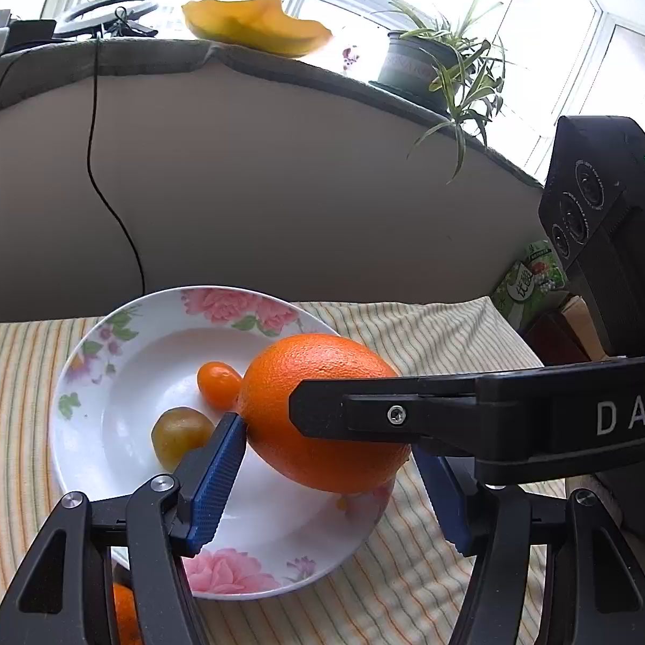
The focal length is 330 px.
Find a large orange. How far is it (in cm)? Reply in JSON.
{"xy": [317, 359], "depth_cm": 12.1}
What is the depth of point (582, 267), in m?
0.106
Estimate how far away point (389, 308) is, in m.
0.300
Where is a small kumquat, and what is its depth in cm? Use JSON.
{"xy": [218, 385], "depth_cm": 16.5}
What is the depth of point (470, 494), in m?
0.071
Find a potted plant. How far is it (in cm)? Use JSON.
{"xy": [421, 68], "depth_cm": 33.9}
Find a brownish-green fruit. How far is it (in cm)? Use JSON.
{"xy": [181, 438], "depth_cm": 12.9}
